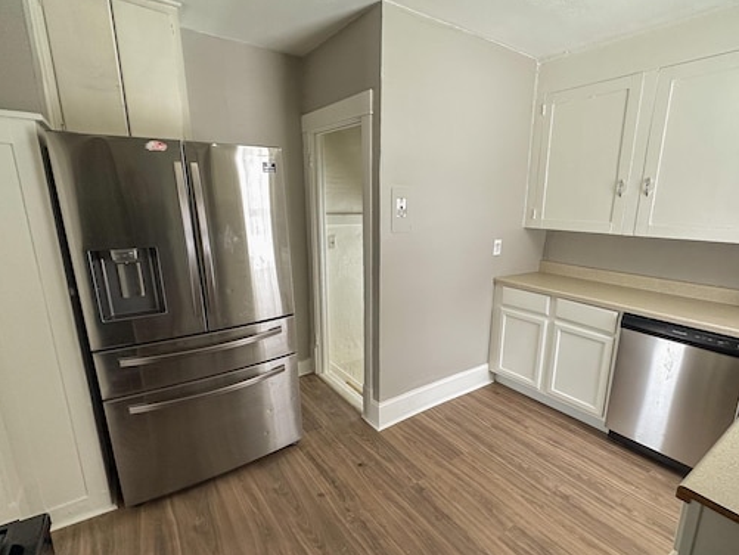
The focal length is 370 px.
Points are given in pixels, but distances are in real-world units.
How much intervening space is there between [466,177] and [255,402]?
1.94 meters

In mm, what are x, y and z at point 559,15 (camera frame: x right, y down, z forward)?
(1090, -1480, 2033)

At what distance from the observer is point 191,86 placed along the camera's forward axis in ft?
8.39

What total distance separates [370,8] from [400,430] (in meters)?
2.53

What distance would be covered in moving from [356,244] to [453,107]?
1460 mm

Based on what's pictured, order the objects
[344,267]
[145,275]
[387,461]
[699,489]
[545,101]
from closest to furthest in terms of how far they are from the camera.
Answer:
[699,489], [145,275], [387,461], [545,101], [344,267]

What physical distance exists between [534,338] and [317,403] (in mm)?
1680

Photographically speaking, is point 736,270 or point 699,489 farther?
point 736,270

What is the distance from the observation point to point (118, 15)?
82.6 inches

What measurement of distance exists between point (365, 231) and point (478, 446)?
152 cm

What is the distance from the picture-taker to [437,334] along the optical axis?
8.51 ft

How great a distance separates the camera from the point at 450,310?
263cm

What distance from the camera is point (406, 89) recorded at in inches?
84.9

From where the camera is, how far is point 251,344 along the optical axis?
2064mm

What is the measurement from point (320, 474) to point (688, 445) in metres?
2.03

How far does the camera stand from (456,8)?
6.75 feet

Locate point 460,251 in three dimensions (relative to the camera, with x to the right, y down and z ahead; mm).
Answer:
(673, -181, 2595)

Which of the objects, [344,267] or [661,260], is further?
[344,267]

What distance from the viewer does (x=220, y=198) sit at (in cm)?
188

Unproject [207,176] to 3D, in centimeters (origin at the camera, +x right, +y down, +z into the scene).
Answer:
(-74, -47, 184)

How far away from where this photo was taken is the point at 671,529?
1.55 m

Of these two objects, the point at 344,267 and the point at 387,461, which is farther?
the point at 344,267

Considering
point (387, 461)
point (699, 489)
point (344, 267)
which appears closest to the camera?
point (699, 489)
